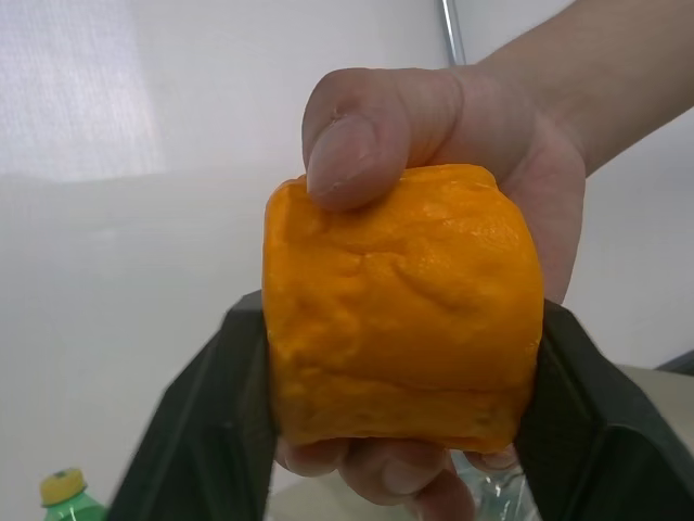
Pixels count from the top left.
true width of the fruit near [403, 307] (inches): 1.9
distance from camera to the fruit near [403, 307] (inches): 2.8
